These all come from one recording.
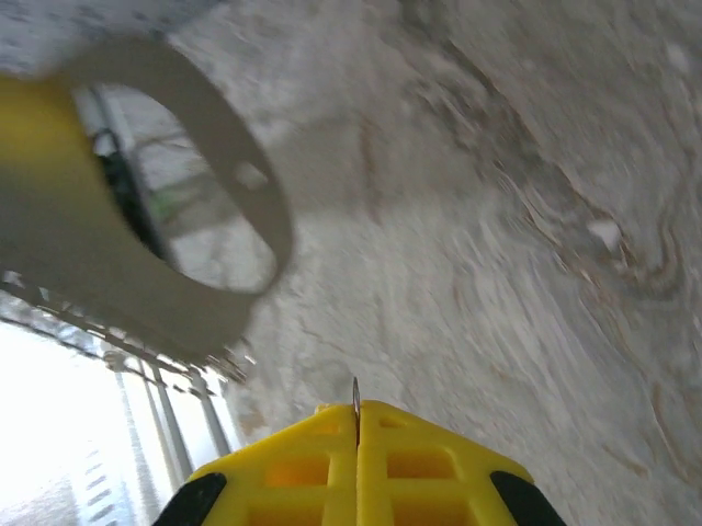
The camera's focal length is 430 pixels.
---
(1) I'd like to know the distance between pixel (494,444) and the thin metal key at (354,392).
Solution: Approx. 92 mm.
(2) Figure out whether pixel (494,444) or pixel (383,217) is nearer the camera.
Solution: Pixel (494,444).
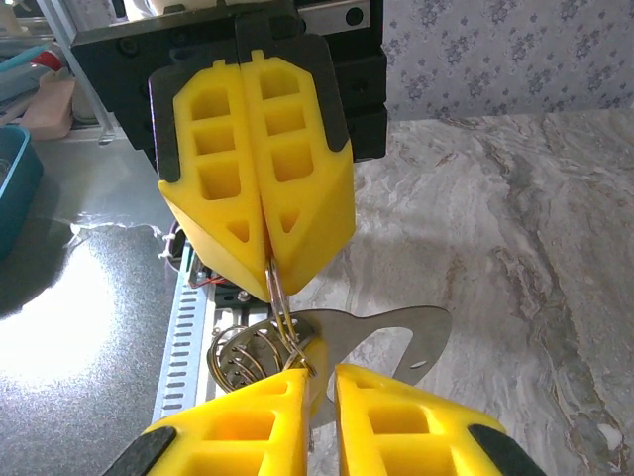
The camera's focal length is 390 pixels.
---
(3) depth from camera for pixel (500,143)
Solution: Approx. 638 mm.
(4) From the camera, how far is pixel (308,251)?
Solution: Approx. 98 mm.
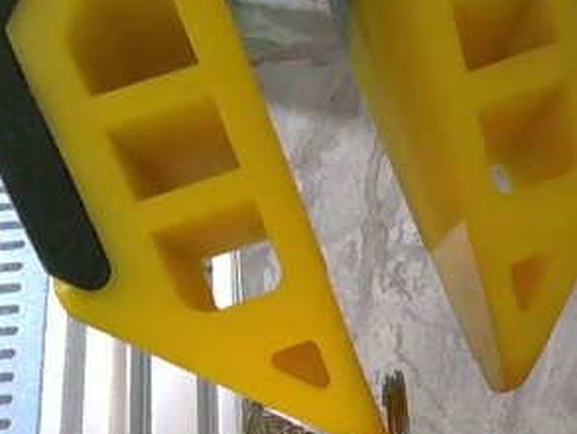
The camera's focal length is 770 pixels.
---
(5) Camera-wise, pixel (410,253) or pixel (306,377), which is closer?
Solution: Pixel (306,377).
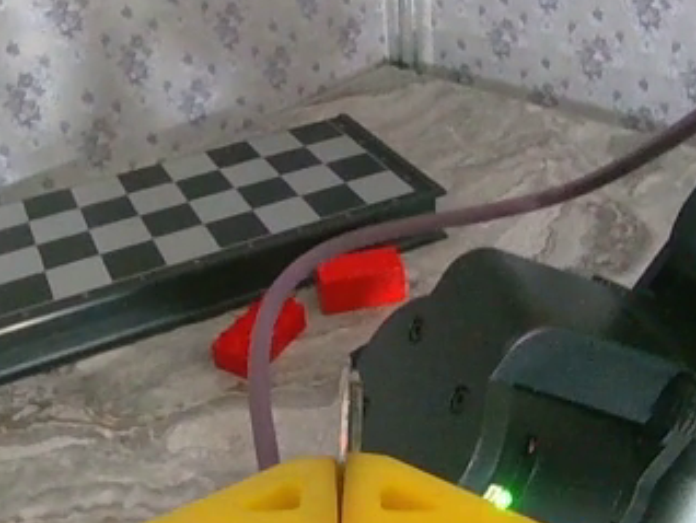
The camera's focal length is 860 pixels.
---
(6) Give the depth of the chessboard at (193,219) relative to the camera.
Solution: Approx. 651 mm.
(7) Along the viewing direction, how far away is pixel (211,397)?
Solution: Approx. 547 mm.
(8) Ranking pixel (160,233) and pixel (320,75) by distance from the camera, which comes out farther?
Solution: Pixel (320,75).
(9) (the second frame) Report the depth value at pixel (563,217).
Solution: Approx. 526 mm.
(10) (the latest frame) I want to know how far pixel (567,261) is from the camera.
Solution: Approx. 646 mm.
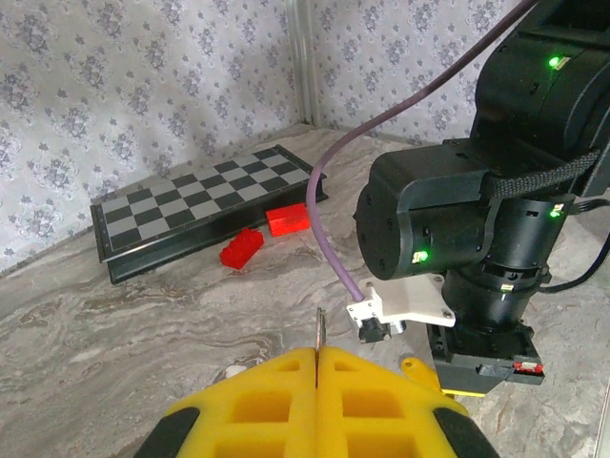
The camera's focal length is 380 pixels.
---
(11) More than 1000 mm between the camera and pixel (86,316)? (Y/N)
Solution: N.
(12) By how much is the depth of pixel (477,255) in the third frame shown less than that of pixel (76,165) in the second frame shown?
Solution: 536 mm.
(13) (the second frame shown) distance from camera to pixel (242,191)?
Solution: Approx. 96 mm.
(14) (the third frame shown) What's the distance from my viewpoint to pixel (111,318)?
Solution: Approx. 80 mm.
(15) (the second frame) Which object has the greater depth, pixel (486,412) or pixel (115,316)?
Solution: Pixel (115,316).
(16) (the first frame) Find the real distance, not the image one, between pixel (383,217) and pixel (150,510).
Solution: Approx. 270 mm.
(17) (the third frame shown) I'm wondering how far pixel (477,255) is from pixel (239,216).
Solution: Approx. 26 mm.
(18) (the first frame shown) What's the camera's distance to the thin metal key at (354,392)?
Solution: Approx. 286 mm.
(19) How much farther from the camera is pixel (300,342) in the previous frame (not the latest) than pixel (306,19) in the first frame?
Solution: 92 mm.
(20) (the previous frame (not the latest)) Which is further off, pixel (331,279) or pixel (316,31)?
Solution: Pixel (316,31).
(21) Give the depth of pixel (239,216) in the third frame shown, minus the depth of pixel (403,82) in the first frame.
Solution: -330 mm.
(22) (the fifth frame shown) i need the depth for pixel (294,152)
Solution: Approx. 811 mm.
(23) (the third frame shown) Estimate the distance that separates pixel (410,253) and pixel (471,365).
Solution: Approx. 63 mm.
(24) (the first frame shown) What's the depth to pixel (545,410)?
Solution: Approx. 259 mm.
